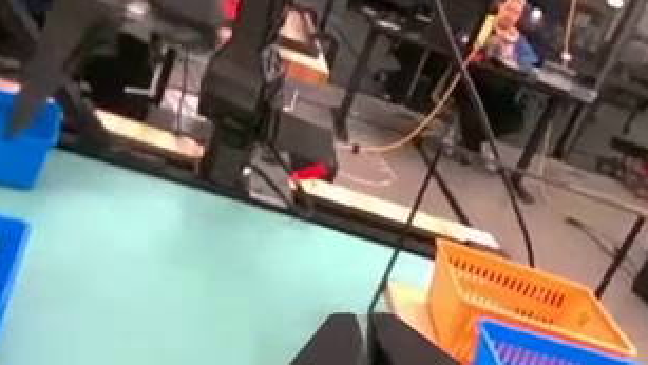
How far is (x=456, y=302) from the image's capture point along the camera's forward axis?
512 mm

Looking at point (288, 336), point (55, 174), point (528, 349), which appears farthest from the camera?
point (55, 174)

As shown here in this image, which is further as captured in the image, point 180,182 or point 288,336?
point 180,182

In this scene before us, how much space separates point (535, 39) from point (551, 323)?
3514 millimetres

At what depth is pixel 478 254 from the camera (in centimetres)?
60.4

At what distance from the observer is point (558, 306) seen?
0.612m

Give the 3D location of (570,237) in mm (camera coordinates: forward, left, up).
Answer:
(3638, -1289, -290)

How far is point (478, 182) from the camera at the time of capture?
12.678 ft

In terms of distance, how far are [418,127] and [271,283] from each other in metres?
3.331

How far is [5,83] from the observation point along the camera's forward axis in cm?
77.5

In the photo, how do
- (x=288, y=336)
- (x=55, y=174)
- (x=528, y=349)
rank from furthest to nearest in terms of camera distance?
(x=55, y=174) → (x=288, y=336) → (x=528, y=349)

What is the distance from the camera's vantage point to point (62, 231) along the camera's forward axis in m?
0.583

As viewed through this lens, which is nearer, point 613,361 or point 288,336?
point 613,361

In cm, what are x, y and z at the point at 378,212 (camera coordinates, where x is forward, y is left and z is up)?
(84.0, -6.6, -3.7)

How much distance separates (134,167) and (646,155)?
13.438ft

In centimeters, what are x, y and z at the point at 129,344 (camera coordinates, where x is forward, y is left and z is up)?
(47.3, 13.5, -11.3)

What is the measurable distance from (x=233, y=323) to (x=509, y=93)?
3.551m

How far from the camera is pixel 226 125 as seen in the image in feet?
2.445

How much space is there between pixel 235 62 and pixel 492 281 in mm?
330

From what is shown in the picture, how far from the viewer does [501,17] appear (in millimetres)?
3646

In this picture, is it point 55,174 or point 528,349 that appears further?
point 55,174

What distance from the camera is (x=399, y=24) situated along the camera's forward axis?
3772 millimetres

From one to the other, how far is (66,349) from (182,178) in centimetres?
32.3
